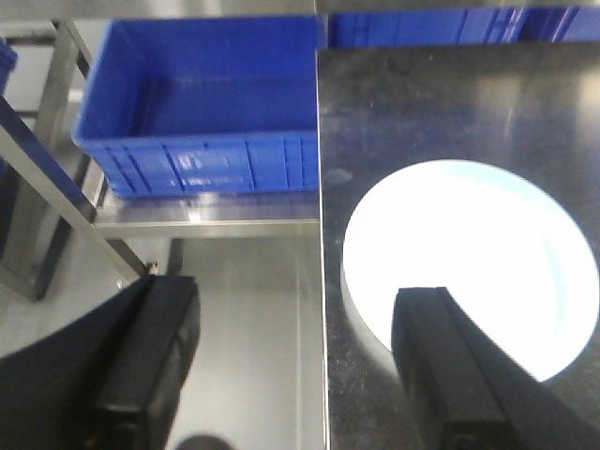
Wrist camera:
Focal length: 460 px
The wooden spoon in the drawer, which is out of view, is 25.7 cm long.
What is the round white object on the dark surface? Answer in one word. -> Plate
If I'm looking through this camera, how far away is the surface at x=344, y=104? Tell me briefly. -> I'd estimate 434mm.
The shiny dark metal counter located at x=422, y=104 — depth? Tell me briefly. -> I'd estimate 431mm.
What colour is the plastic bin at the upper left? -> The plastic bin is blue.
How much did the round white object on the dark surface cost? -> I can't tell what it cost from the photo.
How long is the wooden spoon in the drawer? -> The wooden spoon is 25.7 cm long.
From the camera, how far is the surface at x=115, y=258? Tell me briefly. -> Approximately 1077mm.
